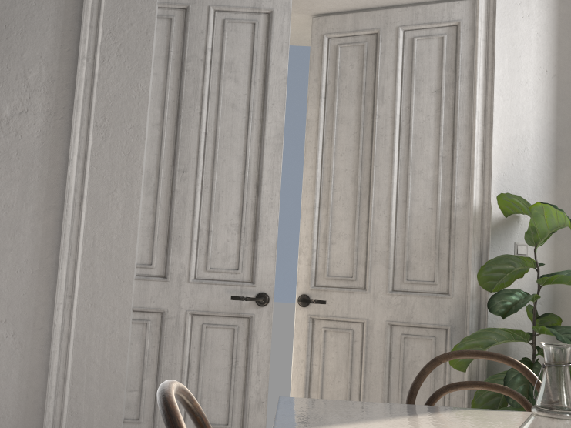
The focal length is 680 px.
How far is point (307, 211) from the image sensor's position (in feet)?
13.9

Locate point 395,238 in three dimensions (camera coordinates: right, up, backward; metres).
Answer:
(0.65, -0.14, -4.02)

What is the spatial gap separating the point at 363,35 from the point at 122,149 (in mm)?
1638

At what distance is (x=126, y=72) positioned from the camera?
3962 millimetres

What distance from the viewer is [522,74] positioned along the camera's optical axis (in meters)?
3.90

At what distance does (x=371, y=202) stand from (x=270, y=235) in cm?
66

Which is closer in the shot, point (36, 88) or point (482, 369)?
point (482, 369)

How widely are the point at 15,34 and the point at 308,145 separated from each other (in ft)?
6.08

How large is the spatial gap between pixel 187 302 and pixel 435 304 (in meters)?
1.40

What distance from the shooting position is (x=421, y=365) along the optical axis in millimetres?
3866

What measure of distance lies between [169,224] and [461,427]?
2648 millimetres

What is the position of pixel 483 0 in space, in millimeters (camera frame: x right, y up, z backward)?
(1150, 1241, -3950)

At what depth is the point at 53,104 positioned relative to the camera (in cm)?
395

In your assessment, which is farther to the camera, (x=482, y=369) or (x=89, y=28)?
(x=89, y=28)

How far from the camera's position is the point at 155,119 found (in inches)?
156

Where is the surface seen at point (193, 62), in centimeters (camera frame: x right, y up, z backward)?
(-53, 88, -398)

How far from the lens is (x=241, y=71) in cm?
399

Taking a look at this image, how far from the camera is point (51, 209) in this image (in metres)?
3.89

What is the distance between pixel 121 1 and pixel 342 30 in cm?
135

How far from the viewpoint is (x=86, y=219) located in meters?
3.88
